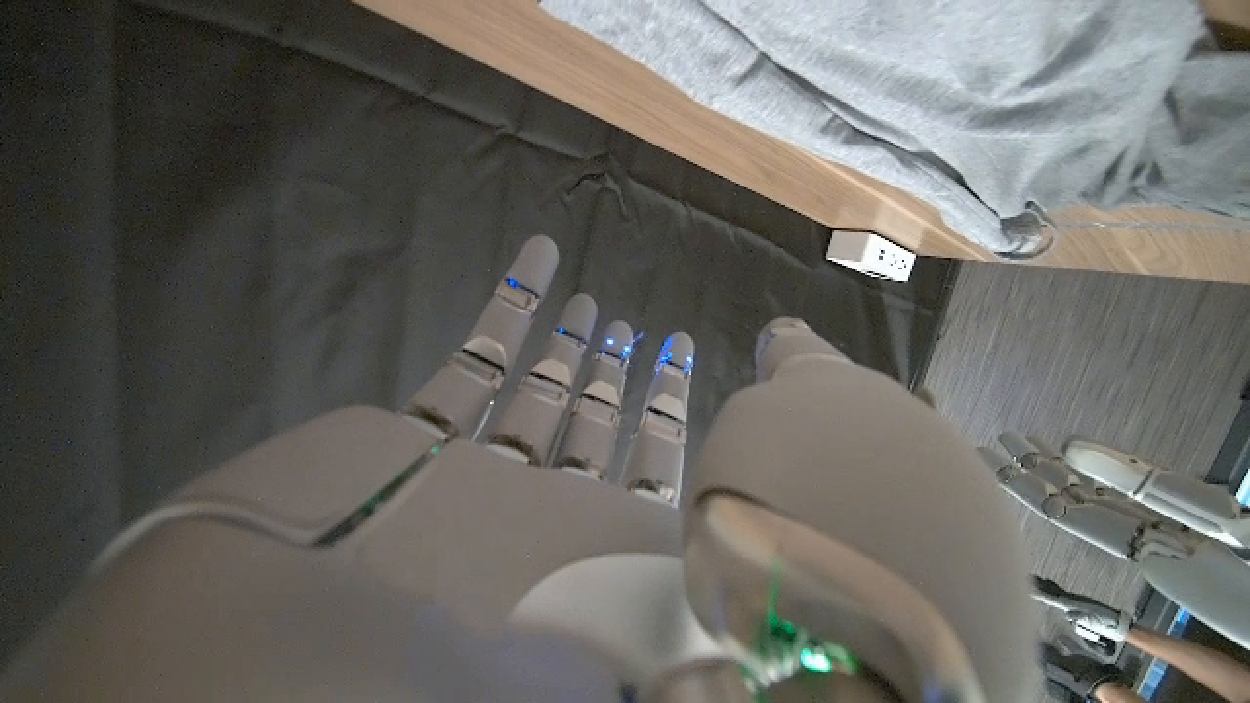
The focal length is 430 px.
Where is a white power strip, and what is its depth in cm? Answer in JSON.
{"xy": [866, 252], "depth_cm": 69.7}
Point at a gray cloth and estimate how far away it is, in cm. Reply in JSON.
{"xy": [1008, 104], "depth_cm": 22.2}
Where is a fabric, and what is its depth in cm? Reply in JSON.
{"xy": [293, 176], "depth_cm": 39.4}
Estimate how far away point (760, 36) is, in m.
0.243
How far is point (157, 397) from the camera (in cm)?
39.1
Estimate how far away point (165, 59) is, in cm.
34.5
